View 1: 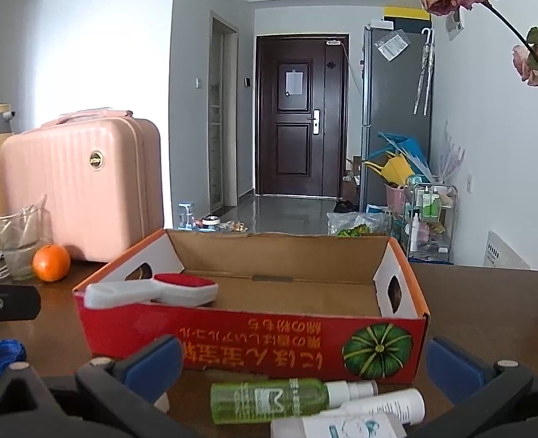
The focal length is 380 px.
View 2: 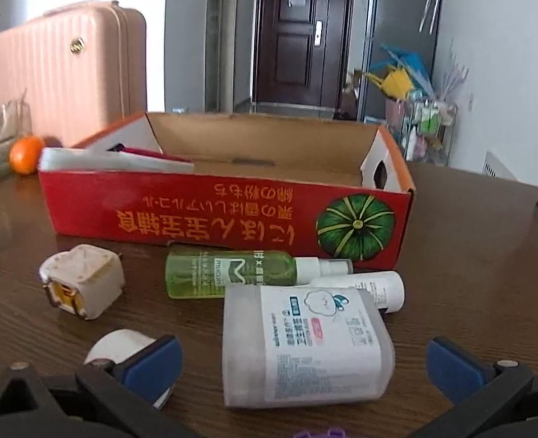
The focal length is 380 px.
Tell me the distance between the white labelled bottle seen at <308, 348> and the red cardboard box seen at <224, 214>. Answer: Looks like 0.15 m.
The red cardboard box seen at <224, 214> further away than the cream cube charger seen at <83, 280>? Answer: Yes.
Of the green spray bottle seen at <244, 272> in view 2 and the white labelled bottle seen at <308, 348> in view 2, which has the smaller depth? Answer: The white labelled bottle is nearer the lens.
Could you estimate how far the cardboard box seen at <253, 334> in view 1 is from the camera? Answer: I'd estimate 0.30 m.
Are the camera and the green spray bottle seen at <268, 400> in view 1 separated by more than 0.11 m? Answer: Yes.
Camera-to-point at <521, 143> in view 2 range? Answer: I'd say 1.01 m.
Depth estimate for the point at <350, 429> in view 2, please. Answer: The camera is 0.17 m from the point at <350, 429> in view 2.
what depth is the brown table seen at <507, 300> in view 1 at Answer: 0.44 m or so.
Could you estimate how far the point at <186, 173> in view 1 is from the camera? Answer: Close to 3.18 m.
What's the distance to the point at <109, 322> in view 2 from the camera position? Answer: The depth is 0.23 m.
